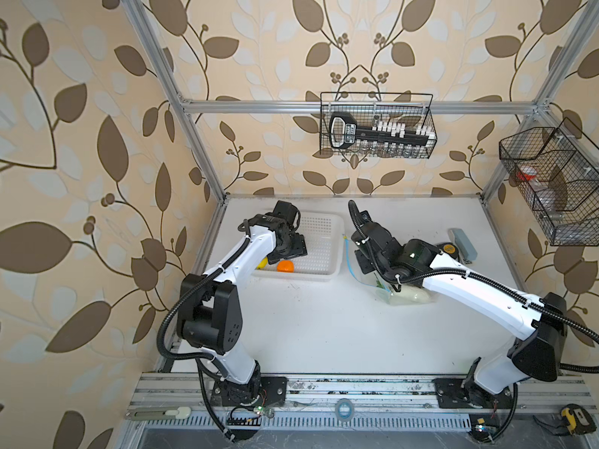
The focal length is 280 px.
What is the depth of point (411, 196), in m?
1.245
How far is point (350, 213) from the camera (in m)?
0.551
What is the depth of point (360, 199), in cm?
123.3
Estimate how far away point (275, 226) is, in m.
0.628
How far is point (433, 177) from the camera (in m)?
1.197
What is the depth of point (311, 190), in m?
1.243
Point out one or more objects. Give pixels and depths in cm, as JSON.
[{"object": "grey blue box", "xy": [467, 247], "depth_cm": 98.9}, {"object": "aluminium base rail", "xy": [389, 402], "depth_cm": 74.5}]
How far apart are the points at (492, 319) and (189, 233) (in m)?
0.974
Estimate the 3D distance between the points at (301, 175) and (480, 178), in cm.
76.9
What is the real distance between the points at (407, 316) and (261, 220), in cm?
55.7
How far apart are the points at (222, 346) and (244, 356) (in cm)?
17.3
